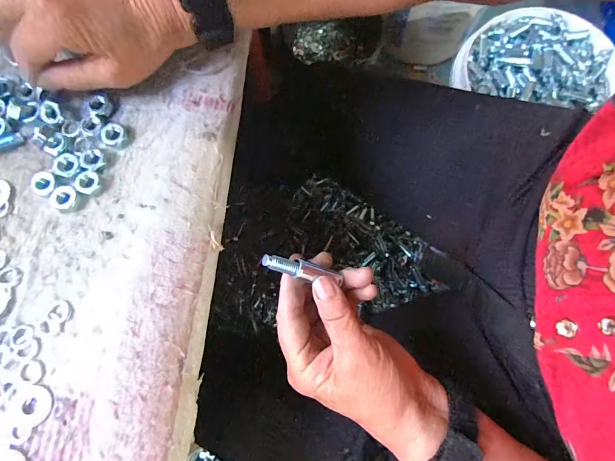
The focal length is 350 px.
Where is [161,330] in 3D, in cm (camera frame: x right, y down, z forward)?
(-8.9, 6.1, 21.2)

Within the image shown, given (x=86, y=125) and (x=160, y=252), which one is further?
(x=86, y=125)

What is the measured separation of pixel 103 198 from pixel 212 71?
11.9 cm

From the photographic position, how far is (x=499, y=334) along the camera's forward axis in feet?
1.008

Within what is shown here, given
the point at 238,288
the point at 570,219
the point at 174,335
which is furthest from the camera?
the point at 238,288

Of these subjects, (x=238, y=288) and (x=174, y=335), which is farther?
(x=238, y=288)

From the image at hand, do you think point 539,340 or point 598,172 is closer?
point 598,172

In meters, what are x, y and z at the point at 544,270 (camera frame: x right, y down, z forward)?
(0.172, 0.029, 0.254)

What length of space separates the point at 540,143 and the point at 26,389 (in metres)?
0.458

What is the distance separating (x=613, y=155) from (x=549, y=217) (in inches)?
2.12

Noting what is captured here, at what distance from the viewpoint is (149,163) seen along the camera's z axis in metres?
0.242

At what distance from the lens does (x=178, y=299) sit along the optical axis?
219 millimetres

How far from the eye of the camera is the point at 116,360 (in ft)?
0.668

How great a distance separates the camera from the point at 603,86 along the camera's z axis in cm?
57.4

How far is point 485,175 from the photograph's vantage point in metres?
0.383

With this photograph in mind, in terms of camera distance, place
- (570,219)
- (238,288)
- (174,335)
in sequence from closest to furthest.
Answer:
1. (174,335)
2. (570,219)
3. (238,288)

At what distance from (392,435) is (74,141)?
28.8cm

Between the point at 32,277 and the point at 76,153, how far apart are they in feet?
0.287

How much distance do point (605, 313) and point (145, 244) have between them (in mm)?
294

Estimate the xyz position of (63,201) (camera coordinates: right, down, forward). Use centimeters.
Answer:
(-16.2, -1.9, 23.1)

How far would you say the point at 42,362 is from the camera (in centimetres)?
21.2

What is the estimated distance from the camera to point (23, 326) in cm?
21.5

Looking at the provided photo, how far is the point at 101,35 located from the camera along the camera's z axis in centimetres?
20.5
